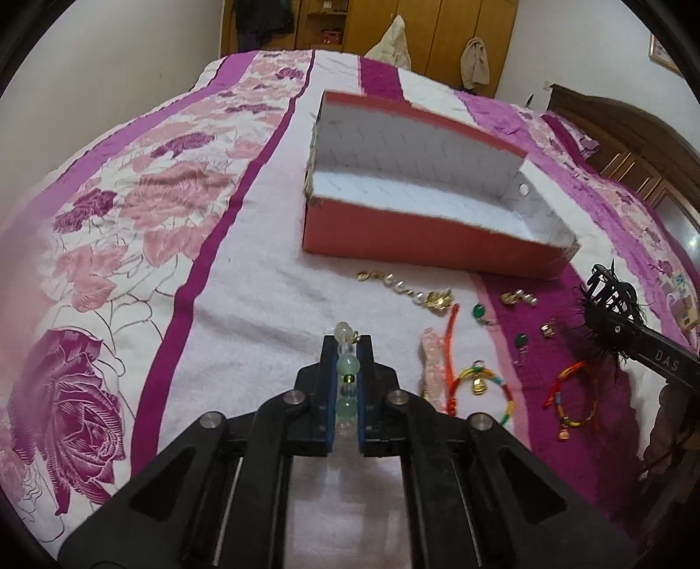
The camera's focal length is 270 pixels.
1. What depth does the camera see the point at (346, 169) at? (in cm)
28.8 cm
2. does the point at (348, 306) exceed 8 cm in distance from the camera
yes
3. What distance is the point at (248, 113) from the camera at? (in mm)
390 mm
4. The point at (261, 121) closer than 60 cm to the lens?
yes
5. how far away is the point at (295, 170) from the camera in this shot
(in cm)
26.5 cm
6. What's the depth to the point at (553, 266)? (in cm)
20.6 cm
